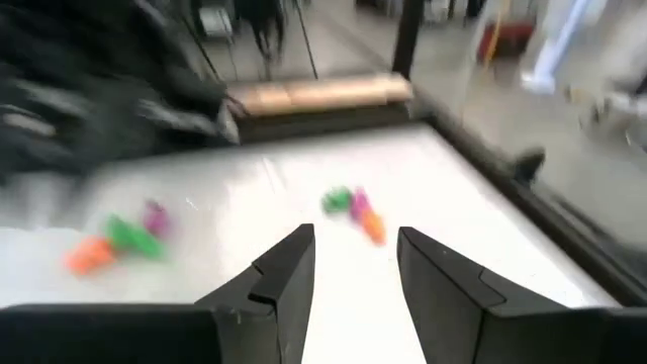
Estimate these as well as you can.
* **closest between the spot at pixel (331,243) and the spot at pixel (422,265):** spot at pixel (422,265)
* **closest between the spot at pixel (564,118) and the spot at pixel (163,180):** spot at pixel (163,180)
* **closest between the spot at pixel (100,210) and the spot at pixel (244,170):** spot at pixel (100,210)
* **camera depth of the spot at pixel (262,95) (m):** 0.50
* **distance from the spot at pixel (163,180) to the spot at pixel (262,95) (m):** 0.21
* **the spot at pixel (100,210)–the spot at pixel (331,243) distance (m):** 0.23
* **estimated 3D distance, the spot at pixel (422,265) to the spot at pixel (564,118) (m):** 3.14
